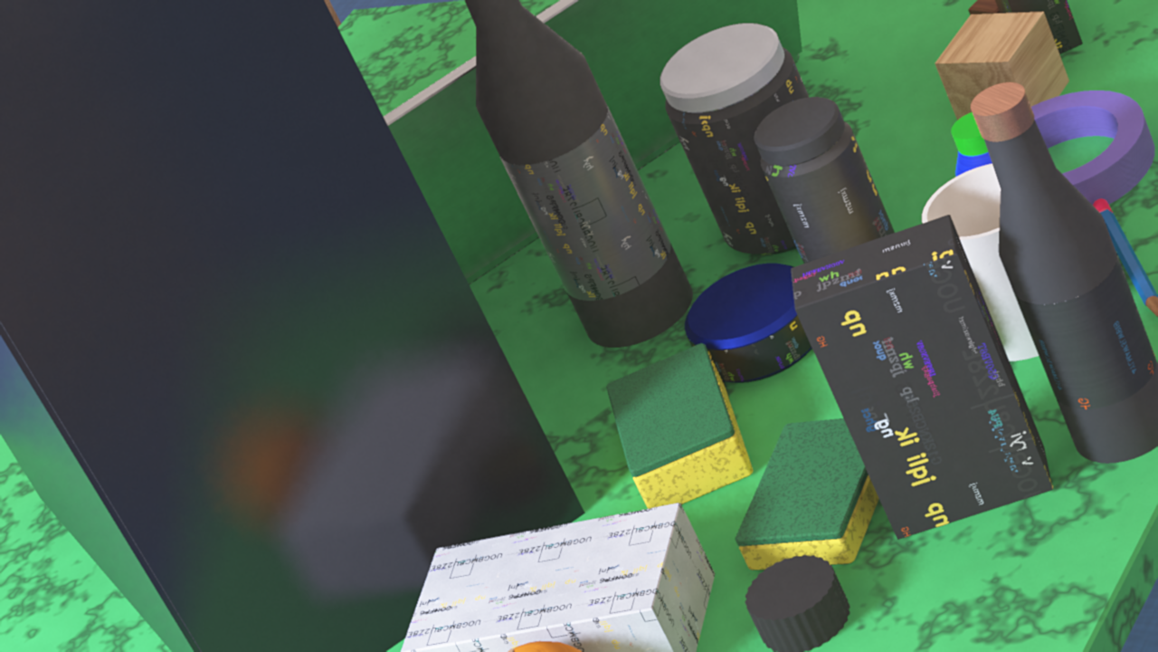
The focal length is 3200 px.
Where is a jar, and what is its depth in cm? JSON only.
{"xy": [820, 178], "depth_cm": 197.9}
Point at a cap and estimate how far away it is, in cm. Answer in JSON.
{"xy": [797, 604], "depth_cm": 176.1}
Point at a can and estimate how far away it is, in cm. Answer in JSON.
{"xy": [749, 323], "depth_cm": 198.9}
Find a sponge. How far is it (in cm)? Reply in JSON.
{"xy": [809, 498], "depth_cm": 183.6}
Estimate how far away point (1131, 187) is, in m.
2.01
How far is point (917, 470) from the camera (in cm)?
178.8
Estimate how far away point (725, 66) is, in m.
2.06
